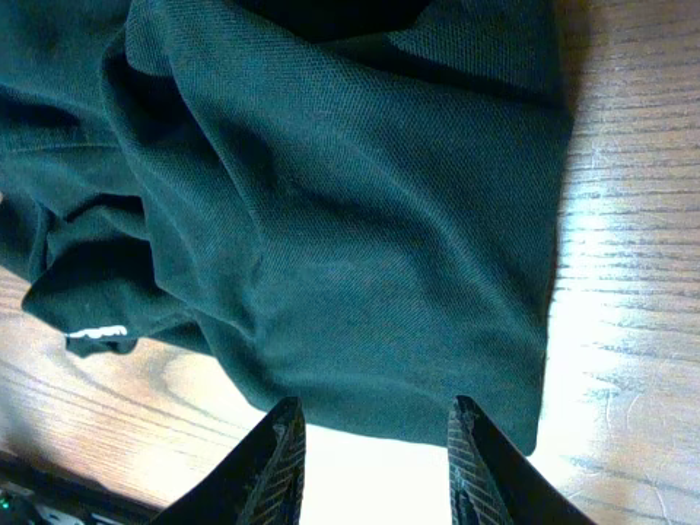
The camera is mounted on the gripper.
[request] Across and up/down, how far is the dark fabric at (280, 184) from where the TCP is pointing (meters)?
[reply] Left 0.034 meters / up 0.028 meters
[request] Depth of the dark fabric at (280, 184) from the viewer (meters)?
[reply] Roughly 0.161 meters
